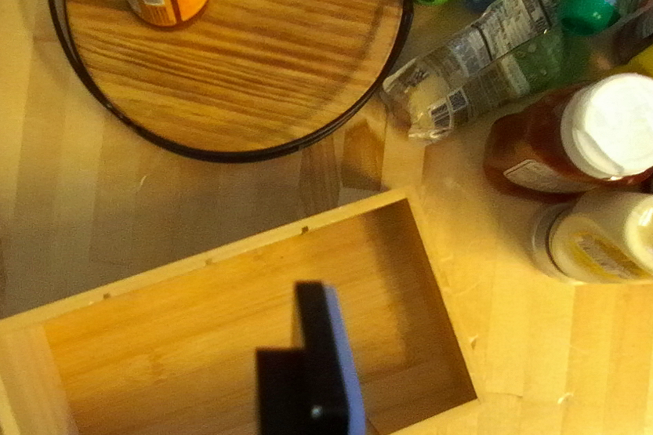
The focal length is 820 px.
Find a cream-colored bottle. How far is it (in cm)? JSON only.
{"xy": [618, 238], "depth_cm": 43.9}
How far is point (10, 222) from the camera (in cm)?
57.7
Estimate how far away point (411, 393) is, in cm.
55.1
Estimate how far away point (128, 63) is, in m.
0.554
